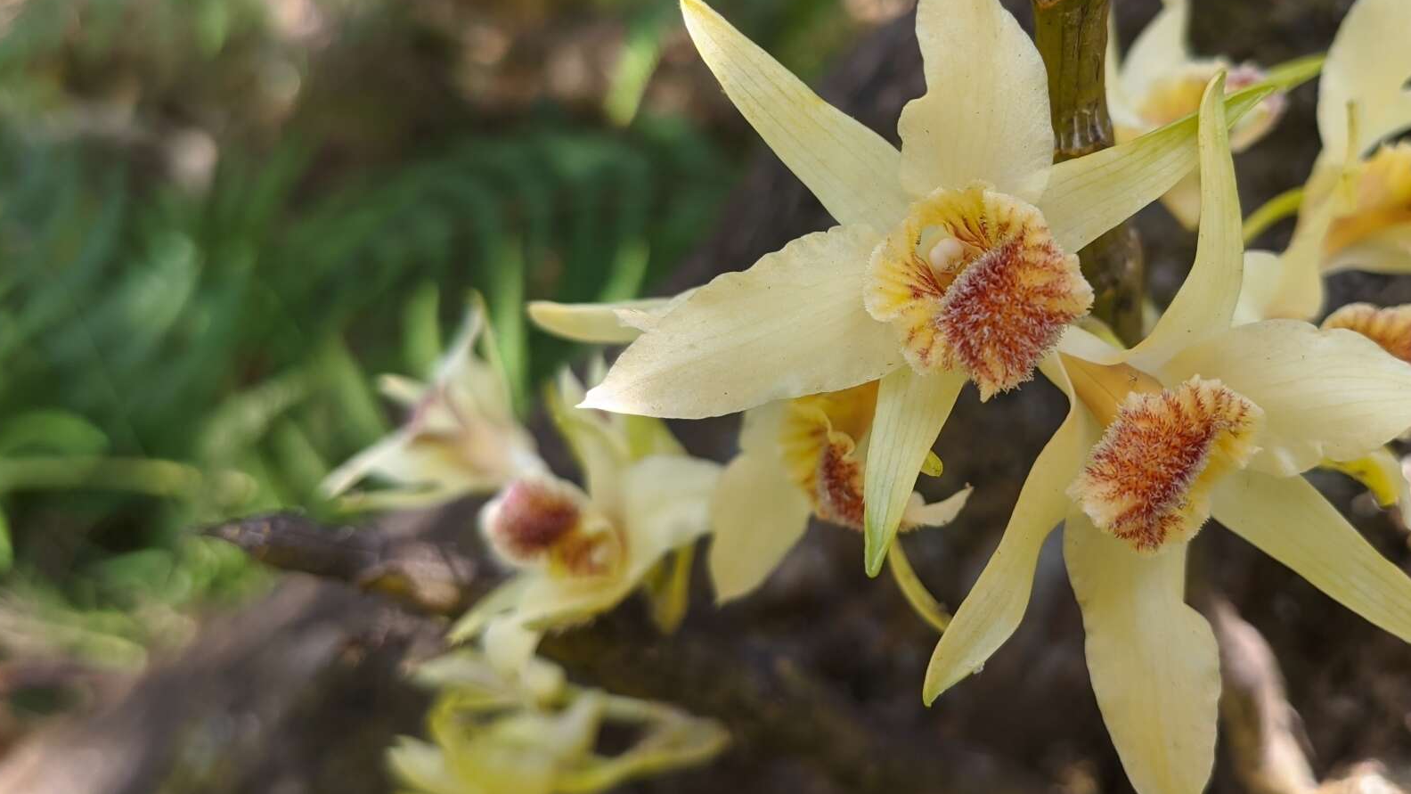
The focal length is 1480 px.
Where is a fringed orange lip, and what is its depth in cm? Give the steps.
Position in the image: (975, 286)
Edge pixels: (875, 249), (1072, 321)
Apparent size = sqrt((1072 - 875)^2 + (321 - 249)^2) = 210 px
True size ≈ 1.6 cm
Distance from the camera = focal length * true size / apparent size = 1480 * 1.6 / 210 = 11.3 cm
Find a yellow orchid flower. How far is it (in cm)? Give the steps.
Position in the image: (1193, 472)
Edge pixels: (1111, 735), (1219, 78)
Apparent size = sqrt((1219 - 1111)^2 + (735 - 78)^2) = 666 px
True size ≈ 5.3 cm
Distance from the camera = focal length * true size / apparent size = 1480 * 5.3 / 666 = 11.8 cm
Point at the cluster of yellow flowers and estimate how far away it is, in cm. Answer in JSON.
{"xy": [1014, 319], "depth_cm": 11.1}
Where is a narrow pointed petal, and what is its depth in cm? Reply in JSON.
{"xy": [1329, 392], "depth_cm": 11.3}
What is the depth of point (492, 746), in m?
0.17
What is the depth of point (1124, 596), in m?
0.12
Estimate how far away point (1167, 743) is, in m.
0.12
